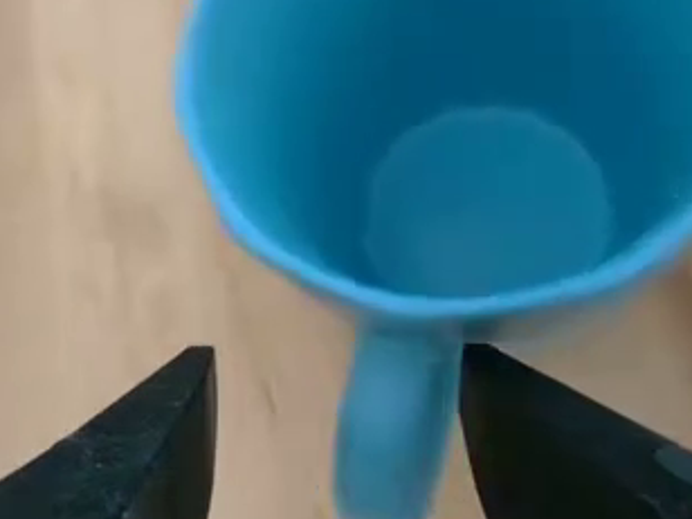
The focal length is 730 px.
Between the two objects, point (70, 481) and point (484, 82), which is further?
point (484, 82)

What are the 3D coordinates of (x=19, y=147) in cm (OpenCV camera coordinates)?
(-11.1, -3.8, 23.6)

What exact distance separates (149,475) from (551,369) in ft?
0.443

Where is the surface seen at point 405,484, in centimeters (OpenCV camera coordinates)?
(0.9, 3.6, 12.0)

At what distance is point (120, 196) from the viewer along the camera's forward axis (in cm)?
22.3

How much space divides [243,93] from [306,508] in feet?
0.364

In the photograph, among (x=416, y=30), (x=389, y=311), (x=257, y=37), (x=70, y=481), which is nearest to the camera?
(x=70, y=481)

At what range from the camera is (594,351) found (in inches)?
7.17

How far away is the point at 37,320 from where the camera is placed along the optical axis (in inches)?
8.60

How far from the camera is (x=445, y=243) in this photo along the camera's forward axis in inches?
7.17

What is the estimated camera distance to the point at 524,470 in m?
0.087

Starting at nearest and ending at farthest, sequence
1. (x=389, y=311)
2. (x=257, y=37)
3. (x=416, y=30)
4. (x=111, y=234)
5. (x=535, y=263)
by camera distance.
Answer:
(x=389, y=311)
(x=257, y=37)
(x=416, y=30)
(x=535, y=263)
(x=111, y=234)

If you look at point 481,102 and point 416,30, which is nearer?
point 416,30

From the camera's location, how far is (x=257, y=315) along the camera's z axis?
0.203 m

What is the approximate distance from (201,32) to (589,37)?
7.9 centimetres

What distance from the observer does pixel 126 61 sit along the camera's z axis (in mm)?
235

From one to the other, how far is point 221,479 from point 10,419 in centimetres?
7.1

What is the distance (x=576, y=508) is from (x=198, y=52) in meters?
0.083

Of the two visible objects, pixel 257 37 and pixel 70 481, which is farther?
pixel 257 37

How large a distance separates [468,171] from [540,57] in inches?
1.31

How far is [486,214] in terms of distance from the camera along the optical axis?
182mm

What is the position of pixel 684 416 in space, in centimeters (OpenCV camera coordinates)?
(7.7, 3.6, 17.5)

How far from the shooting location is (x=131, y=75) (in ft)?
0.765
